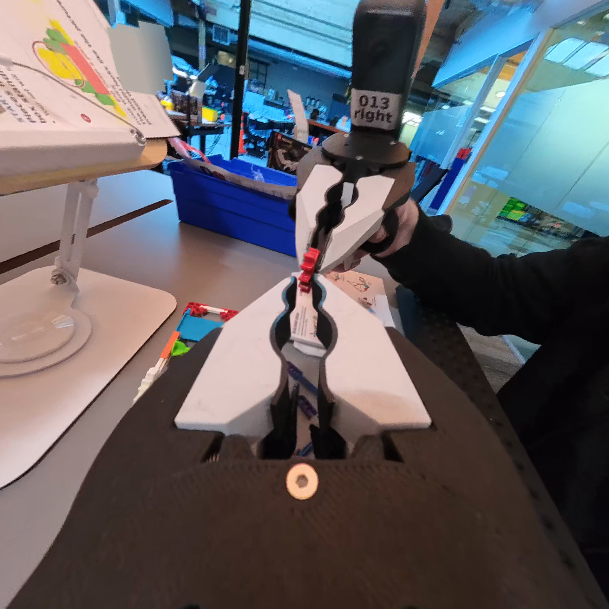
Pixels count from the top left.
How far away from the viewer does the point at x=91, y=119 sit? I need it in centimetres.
20.1 cm from the camera.
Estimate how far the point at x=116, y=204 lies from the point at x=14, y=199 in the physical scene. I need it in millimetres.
I'd say 135 mm.
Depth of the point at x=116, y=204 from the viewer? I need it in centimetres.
It's 49.2 cm away.
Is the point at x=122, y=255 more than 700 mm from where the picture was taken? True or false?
False.
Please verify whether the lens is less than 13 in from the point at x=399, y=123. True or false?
True.
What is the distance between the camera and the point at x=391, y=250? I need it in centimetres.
Roughly 33.2 cm from the viewpoint.
